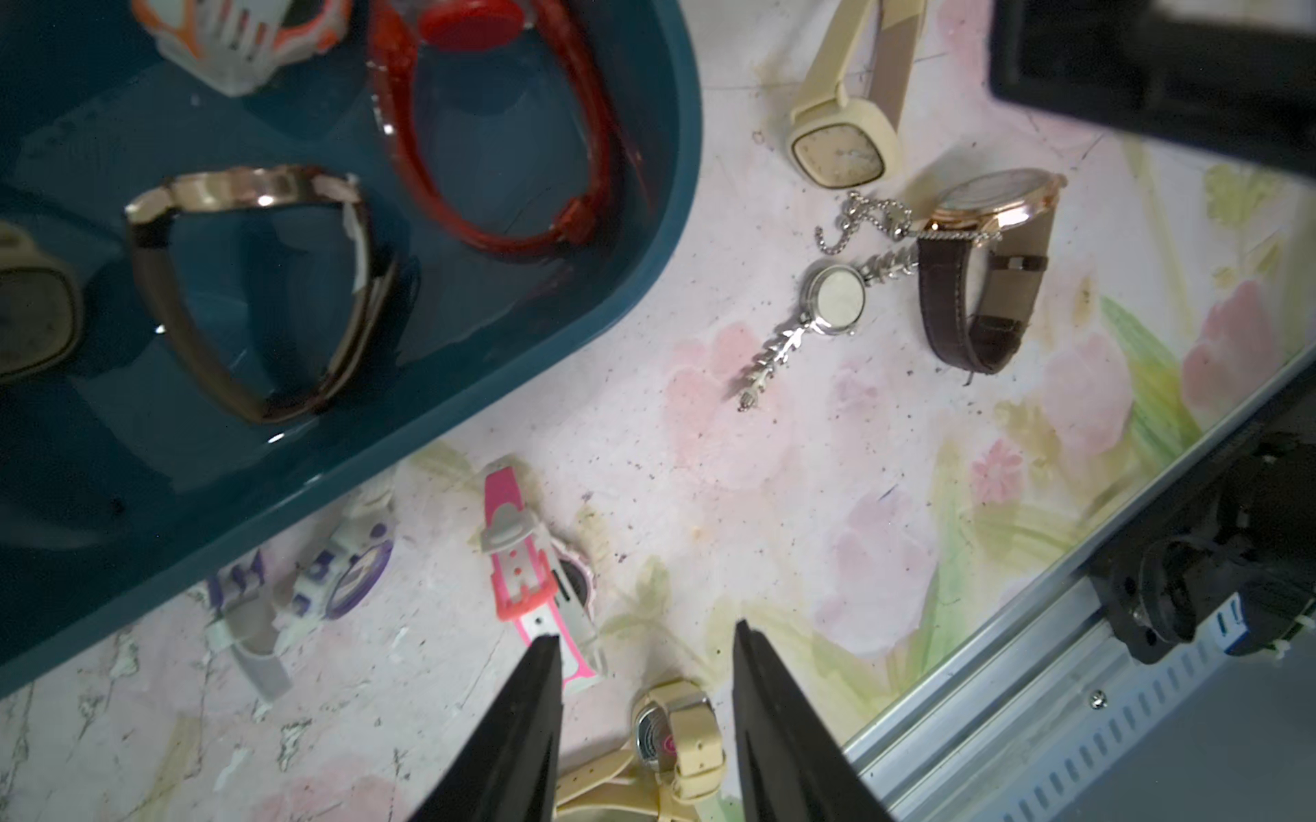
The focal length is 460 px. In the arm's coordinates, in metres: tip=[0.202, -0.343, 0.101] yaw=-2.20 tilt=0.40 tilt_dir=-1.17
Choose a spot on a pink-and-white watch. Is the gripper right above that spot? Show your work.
Pink-and-white watch: at (534, 561)
Where the gripper would land: (600, 507)
Gap right in the image ≈ -0.025 m
Gap up in the image ≈ -0.003 m
Image right, in the arm's axes = (cos(yaw), sin(yaw)) = (cos(-2.20), sin(-2.20)) = (-0.589, -0.808)
Image up, in the arm's axes = (-sin(yaw), cos(yaw)) = (0.808, -0.589)
Move = gap right × image right + gap up × image up = -0.025 × (-0.589, -0.808) + (-0.003) × (0.808, -0.589) = (0.012, 0.022) m
Target = tip + move = (0.202, -0.343) + (0.012, 0.022) = (0.214, -0.321) m
Distance to move = √(0.012² + 0.022²) = 0.025 m
Lined up (within 0.02 m)? 0.025 ≥ 0.02, so no
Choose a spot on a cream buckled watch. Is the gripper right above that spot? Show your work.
Cream buckled watch: at (677, 722)
Where the gripper would land: (600, 507)
Gap right in the image ≈ 0.019 m
Gap up in the image ≈ -0.057 m
Image right, in the arm's axes = (cos(yaw), sin(yaw)) = (cos(-2.20), sin(-2.20)) = (-0.589, -0.808)
Image up, in the arm's axes = (-sin(yaw), cos(yaw)) = (0.808, -0.589)
Move = gap right × image right + gap up × image up = 0.019 × (-0.589, -0.808) + (-0.057) × (0.808, -0.589) = (-0.057, 0.018) m
Target = tip + move = (0.202, -0.343) + (-0.057, 0.018) = (0.145, -0.325) m
Distance to move = √((-0.057)² + 0.018²) = 0.060 m
Lined up (within 0.02 m)? 0.060 ≥ 0.02, so no
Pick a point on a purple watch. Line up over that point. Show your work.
Purple watch: at (343, 577)
Where the gripper would land: (600, 507)
Gap right in the image ≈ -0.081 m
Gap up in the image ≈ -0.004 m
Image right, in the arm's axes = (cos(yaw), sin(yaw)) = (cos(-2.20), sin(-2.20)) = (-0.589, -0.808)
Image up, in the arm's axes = (-sin(yaw), cos(yaw)) = (0.808, -0.589)
Move = gap right × image right + gap up × image up = -0.081 × (-0.589, -0.808) + (-0.004) × (0.808, -0.589) = (0.044, 0.068) m
Target = tip + move = (0.202, -0.343) + (0.044, 0.068) = (0.246, -0.275) m
Distance to move = √(0.044² + 0.068²) = 0.081 m
Lined up before the move (within 0.02 m)? 0.081 ≥ 0.02, so no
